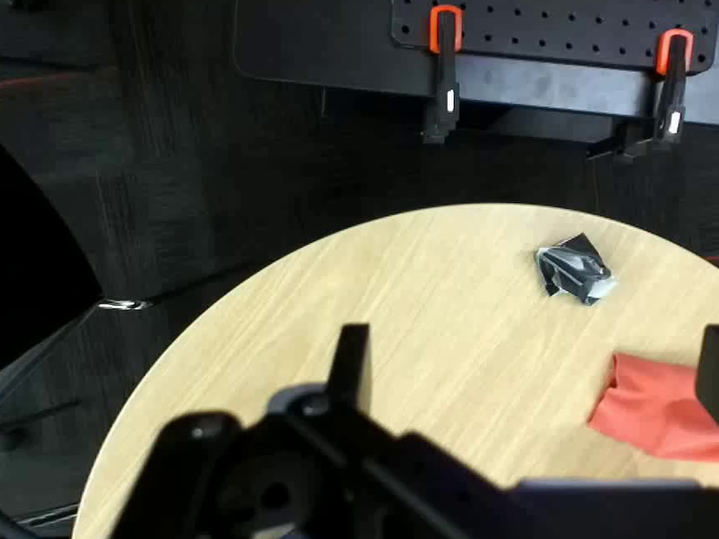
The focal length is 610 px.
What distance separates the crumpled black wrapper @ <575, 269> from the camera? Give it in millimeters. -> Roughly 592 mm from the viewpoint.
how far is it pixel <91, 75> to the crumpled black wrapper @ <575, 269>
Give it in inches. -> Estimated: 44.9 in.
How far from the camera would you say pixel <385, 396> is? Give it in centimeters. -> It's 64.5 cm away.
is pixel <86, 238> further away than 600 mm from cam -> yes
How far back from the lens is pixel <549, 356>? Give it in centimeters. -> Roughly 63.7 cm.
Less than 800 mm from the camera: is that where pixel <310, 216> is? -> no
